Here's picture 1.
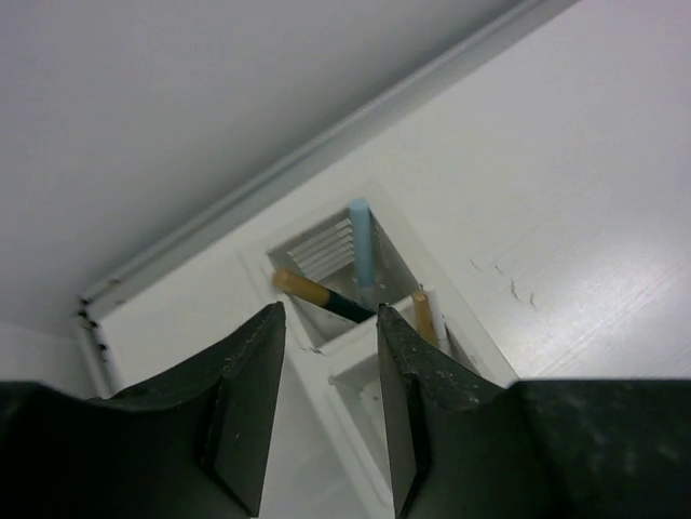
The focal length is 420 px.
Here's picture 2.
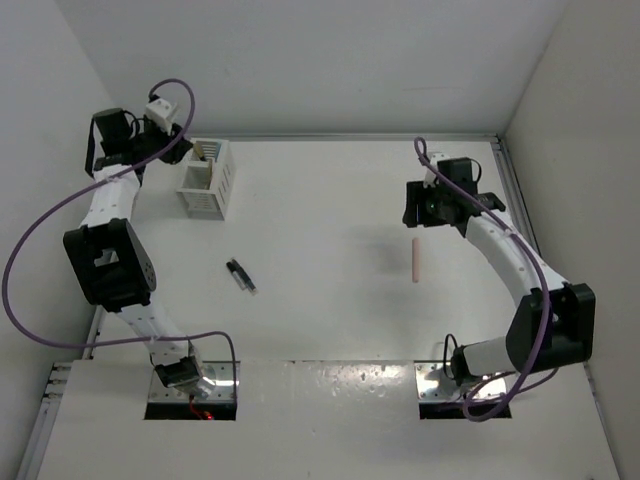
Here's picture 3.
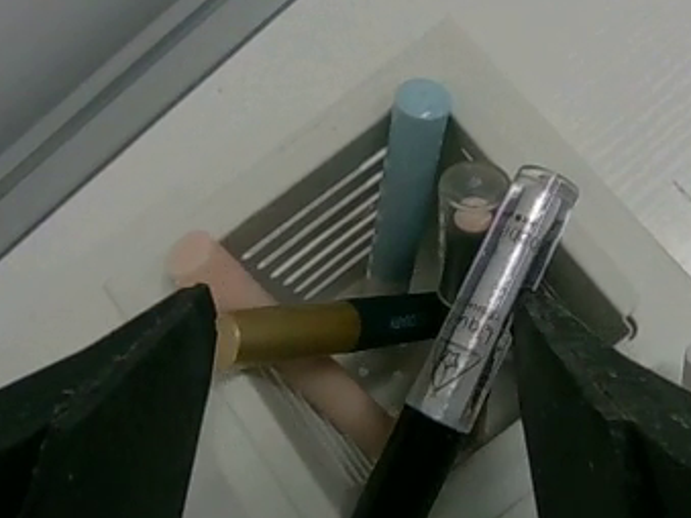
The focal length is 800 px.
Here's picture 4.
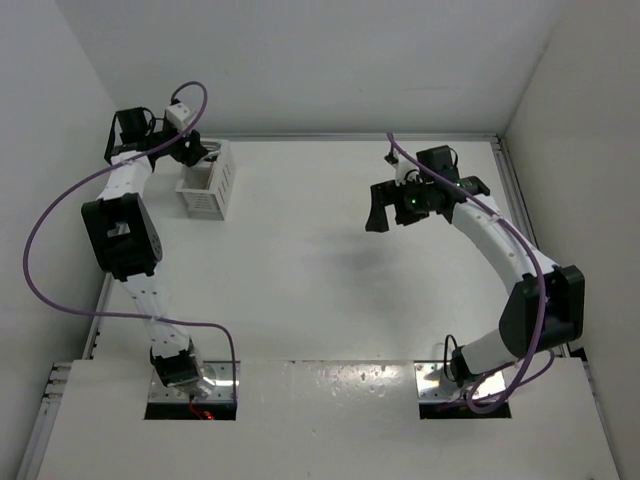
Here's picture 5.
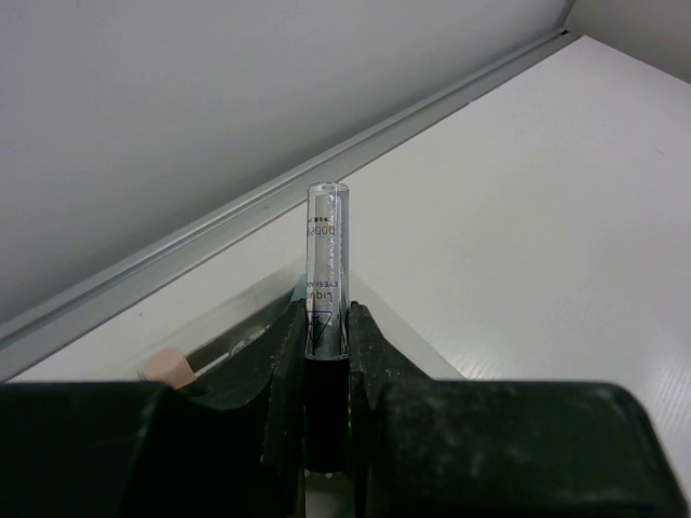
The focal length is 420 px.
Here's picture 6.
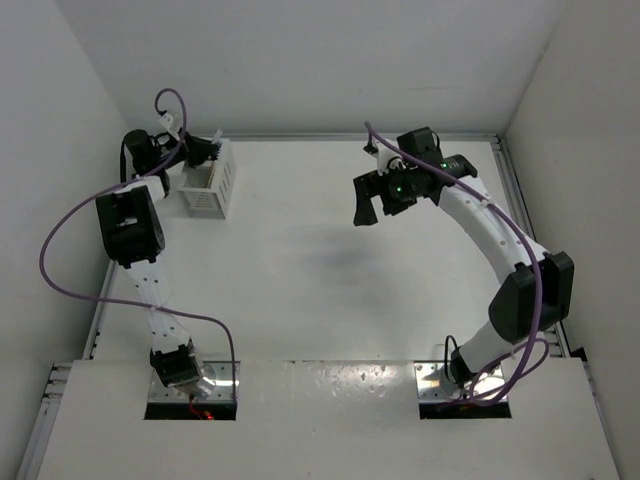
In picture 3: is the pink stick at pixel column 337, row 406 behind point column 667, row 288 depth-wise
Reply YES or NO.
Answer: YES
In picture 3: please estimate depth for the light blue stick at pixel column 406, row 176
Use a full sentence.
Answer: The camera's distance to the light blue stick at pixel column 406, row 176 comes out to 19.6 centimetres.
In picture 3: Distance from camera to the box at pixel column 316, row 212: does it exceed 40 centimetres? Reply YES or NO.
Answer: NO
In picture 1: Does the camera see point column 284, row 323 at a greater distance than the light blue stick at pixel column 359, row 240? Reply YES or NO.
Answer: NO
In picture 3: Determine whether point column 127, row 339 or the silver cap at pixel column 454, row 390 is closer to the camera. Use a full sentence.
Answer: Between point column 127, row 339 and the silver cap at pixel column 454, row 390, the one that comes first in depth is point column 127, row 339.
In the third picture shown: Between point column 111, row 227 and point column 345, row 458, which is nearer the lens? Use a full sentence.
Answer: Looking at point column 345, row 458 and point column 111, row 227, the camera sits closer to point column 345, row 458.
